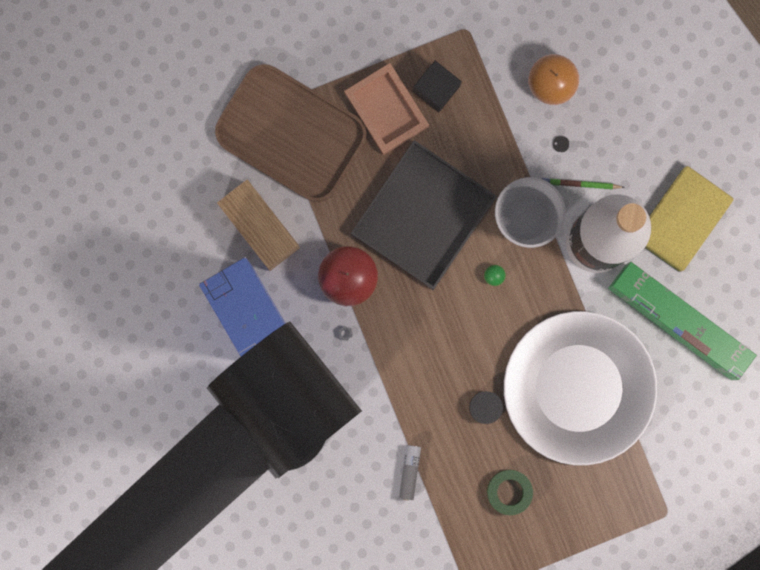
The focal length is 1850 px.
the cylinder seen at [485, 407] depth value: 2.2 m.
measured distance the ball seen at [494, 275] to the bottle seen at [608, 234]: 0.2 m.
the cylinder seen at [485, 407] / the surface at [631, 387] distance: 0.2 m.
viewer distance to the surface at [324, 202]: 2.3 m.
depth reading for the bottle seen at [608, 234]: 2.1 m.
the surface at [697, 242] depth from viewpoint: 2.3 m.
